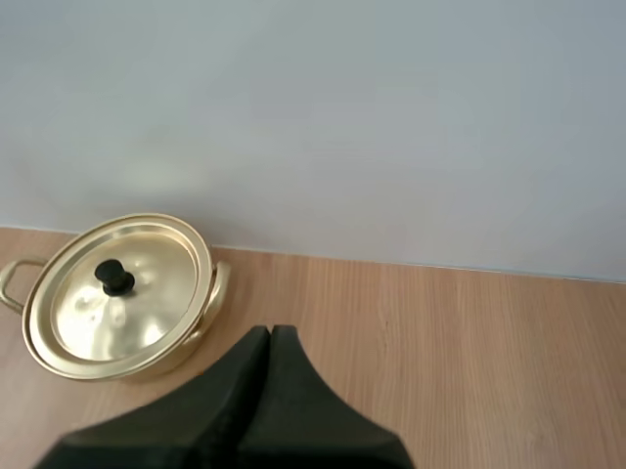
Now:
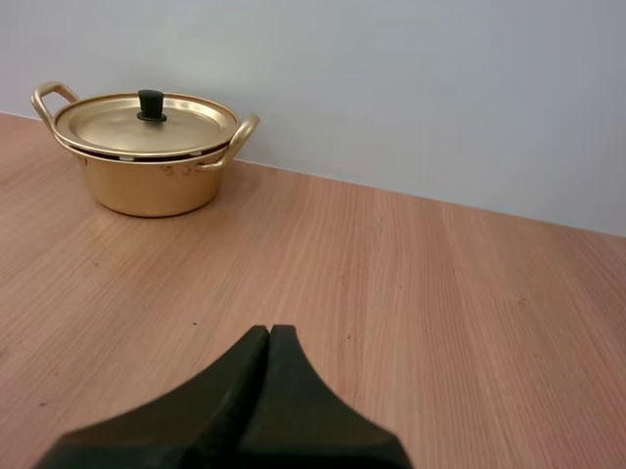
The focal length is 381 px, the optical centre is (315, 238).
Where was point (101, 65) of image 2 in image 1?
[59, 185]
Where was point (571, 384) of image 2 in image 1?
out of view
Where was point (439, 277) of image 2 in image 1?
[446, 416]
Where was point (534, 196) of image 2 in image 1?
[572, 260]
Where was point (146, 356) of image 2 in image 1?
out of view
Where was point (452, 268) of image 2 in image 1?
[462, 396]
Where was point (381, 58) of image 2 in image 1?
[362, 158]
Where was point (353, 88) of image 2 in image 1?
[335, 186]
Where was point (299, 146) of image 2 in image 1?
[289, 233]
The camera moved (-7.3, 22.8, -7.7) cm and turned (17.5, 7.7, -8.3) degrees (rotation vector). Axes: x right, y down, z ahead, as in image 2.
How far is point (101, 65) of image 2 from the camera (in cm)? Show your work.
Match in image 1: (59, 185)
Lens distortion: small
Without the rotation = (59, 185) rotated by (-17.5, -7.7, 8.3) degrees = (-16, 258)
Shift in y = 258 - 65 = 193 px
Pixels from centre = 258 - 238 = 20 px
Depth = (focal length * move down - pixels from centre * move ahead) / shift = (381 * 22.8 - 20 * (-7.7)) / 193 = (8686.8 - (-154)) / 193 = 8840.8 / 193 = 45.8 cm
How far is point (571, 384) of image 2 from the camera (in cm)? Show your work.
Match in image 1: out of view, so can't triangulate
Depth: about 27.6 cm
